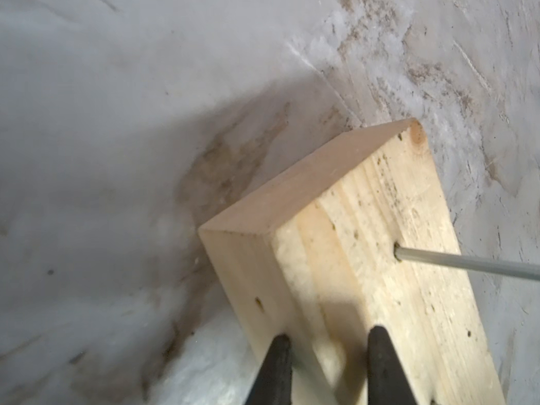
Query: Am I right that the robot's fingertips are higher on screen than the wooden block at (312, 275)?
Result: No
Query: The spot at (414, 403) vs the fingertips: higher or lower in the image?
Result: Lower
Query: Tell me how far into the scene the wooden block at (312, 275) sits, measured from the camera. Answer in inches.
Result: 3.2 inches
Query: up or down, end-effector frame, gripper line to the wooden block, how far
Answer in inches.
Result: Up by 1.1 inches
